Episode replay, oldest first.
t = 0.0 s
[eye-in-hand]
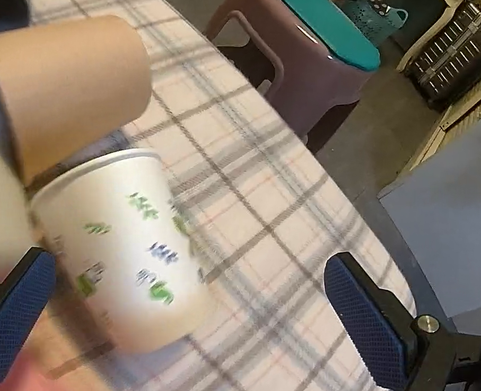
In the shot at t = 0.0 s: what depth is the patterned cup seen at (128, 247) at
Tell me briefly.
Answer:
Close to 12.3 cm.
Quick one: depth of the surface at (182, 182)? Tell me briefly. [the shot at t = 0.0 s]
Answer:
Maybe 21.8 cm.
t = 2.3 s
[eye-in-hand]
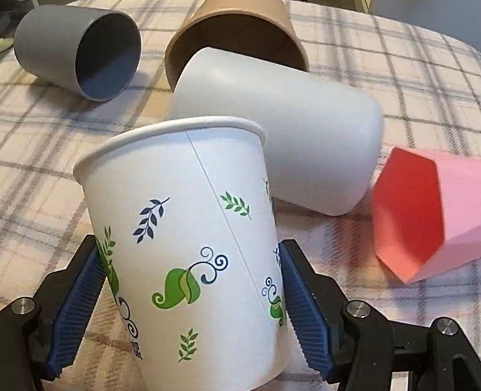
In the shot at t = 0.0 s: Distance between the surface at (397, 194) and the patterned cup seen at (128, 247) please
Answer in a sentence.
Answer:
I get 112.5 cm.
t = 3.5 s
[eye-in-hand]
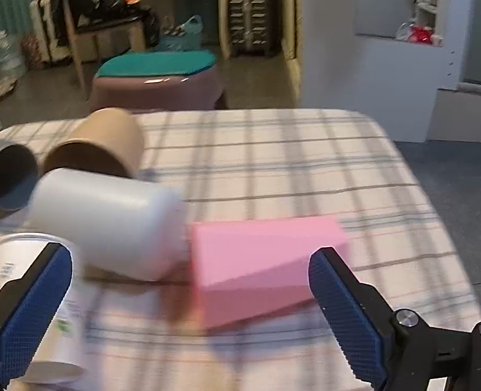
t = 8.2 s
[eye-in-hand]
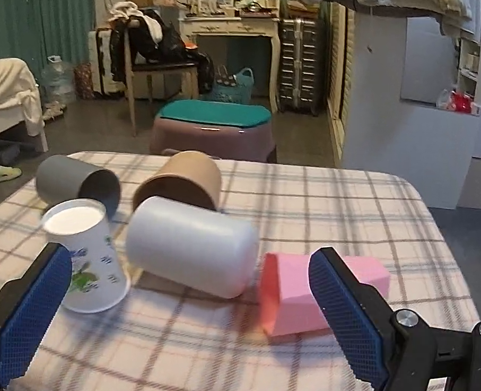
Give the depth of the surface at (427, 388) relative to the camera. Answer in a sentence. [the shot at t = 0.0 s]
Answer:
The depth is 5.2 cm.
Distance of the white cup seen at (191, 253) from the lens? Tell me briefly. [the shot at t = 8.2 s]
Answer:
25.6 cm from the camera.
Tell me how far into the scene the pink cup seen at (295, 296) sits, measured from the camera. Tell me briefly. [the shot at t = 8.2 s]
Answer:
Approximately 21.6 cm.
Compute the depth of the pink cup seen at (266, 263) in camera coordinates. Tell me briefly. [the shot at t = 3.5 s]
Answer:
Approximately 17.9 cm.
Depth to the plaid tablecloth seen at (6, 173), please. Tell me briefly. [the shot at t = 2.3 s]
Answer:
Close to 19.5 cm.
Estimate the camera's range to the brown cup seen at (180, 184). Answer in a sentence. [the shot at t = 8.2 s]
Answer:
That's 31.1 cm.
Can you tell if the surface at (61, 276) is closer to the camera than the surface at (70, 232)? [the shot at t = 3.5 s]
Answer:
Yes
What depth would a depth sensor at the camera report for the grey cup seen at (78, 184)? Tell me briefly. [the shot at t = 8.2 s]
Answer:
32.2 cm or so.
